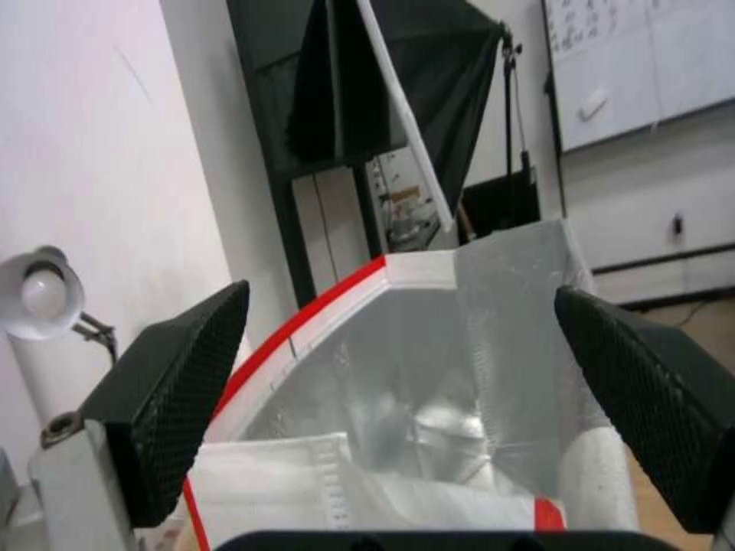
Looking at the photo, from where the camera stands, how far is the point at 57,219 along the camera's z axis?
0.966 meters

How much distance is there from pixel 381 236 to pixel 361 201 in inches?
5.46

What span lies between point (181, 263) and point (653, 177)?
260.4 cm

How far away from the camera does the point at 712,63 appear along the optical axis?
1.752 meters

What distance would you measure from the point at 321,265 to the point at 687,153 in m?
2.321

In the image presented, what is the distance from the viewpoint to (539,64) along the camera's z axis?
2.190m

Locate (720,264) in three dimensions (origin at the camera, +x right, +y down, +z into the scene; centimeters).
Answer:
(209.1, -5.8, 217.8)

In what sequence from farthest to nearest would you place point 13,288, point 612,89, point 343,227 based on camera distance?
point 612,89 > point 343,227 > point 13,288

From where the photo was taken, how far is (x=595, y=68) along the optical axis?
1.911 m

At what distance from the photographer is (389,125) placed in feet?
4.186

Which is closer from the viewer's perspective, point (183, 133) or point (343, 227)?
point (183, 133)

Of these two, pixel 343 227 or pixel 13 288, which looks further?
pixel 343 227

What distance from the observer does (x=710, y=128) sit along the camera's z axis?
2085mm

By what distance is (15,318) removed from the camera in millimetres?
610

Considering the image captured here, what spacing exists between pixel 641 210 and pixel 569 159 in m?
0.492

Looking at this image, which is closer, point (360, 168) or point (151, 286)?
point (151, 286)

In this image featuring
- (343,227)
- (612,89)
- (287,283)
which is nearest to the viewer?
(287,283)

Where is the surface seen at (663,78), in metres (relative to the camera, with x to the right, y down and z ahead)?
(1.471, -0.744, 1.823)

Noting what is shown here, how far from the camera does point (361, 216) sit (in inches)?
54.82

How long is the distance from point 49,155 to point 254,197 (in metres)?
0.533

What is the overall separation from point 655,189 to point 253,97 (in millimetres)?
2471

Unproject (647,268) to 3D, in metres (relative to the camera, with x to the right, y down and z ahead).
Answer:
(1.770, -0.043, 2.325)

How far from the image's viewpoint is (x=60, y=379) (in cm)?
110.3
